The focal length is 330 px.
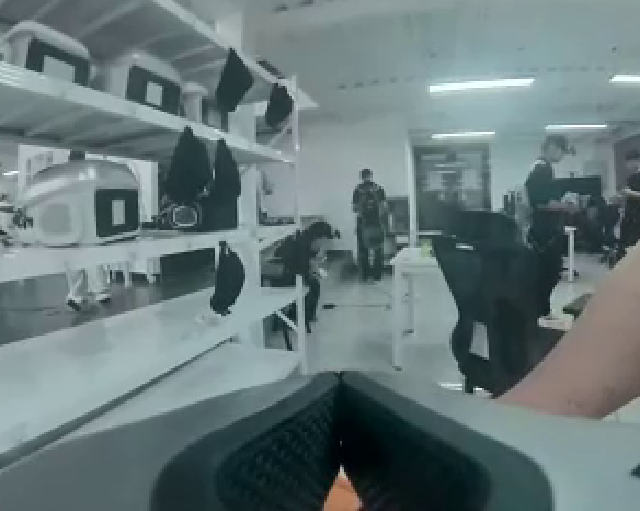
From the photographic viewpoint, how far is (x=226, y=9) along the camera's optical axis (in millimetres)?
2019

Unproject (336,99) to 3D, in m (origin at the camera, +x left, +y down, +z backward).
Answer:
(-0.244, -2.341, -4.627)

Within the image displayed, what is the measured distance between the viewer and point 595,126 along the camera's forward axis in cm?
387.9

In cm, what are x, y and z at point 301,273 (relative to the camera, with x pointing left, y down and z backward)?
(11.7, 11.1, -208.1)

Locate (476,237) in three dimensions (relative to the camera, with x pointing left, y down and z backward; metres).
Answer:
(-0.627, -0.061, -1.249)

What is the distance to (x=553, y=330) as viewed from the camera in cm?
129.3

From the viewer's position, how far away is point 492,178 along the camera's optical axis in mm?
4506

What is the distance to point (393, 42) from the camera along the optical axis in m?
2.998

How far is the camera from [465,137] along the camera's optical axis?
173.17 inches

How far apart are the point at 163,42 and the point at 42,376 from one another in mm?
1317

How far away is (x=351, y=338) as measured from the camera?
312.1 cm

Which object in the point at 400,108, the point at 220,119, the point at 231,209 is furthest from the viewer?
the point at 400,108

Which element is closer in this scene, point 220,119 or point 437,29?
point 220,119

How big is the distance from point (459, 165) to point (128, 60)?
456.8 centimetres

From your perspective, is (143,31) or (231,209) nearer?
(143,31)

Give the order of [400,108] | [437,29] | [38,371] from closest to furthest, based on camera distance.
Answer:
[38,371] → [437,29] → [400,108]

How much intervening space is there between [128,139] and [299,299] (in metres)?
1.360

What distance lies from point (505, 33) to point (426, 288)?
3250mm

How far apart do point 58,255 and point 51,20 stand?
94.8 cm

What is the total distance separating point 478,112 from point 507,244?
4.080 metres

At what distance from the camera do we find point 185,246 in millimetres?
1121

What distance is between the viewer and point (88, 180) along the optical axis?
0.834 metres

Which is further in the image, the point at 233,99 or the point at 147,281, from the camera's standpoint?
the point at 147,281
